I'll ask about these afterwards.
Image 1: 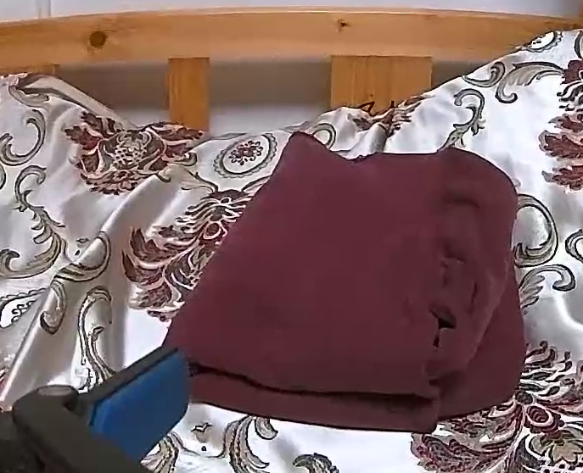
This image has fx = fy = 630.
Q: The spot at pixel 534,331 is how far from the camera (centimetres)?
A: 39.1 centimeters
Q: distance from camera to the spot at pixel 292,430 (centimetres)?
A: 36.2 centimeters
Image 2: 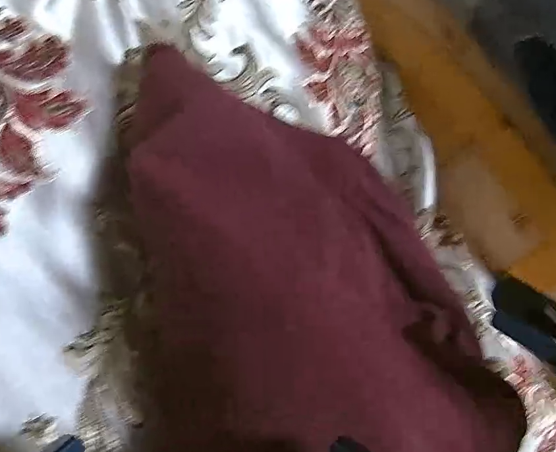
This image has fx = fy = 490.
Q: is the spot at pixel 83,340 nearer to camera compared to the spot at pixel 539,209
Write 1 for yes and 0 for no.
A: 1
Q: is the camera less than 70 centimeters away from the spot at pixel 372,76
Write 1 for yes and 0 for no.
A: 1
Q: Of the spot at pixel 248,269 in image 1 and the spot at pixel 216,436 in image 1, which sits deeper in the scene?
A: the spot at pixel 248,269 in image 1
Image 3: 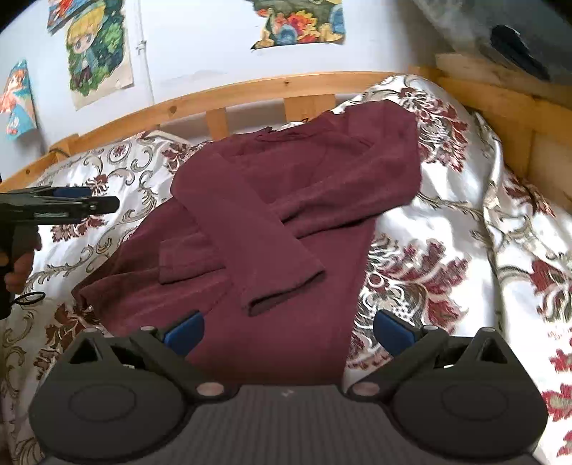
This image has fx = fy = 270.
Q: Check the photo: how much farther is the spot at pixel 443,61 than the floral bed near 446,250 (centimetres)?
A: 20.4 centimeters
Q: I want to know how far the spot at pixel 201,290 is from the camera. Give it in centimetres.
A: 26.4 centimeters
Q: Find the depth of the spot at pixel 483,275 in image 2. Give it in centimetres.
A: 52.6 centimeters
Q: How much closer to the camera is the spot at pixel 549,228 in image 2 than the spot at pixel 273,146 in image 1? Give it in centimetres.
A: 15.7 centimeters
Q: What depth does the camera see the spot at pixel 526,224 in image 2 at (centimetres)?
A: 52.0 centimeters
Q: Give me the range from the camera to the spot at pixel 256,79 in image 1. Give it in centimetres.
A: 73.1 centimeters
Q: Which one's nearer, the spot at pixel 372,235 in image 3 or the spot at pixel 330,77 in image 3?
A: the spot at pixel 372,235 in image 3
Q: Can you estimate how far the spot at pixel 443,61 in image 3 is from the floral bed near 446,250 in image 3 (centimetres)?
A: 52.1 centimeters
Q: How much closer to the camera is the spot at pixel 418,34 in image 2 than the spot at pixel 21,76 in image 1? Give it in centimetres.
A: 11.2 centimeters
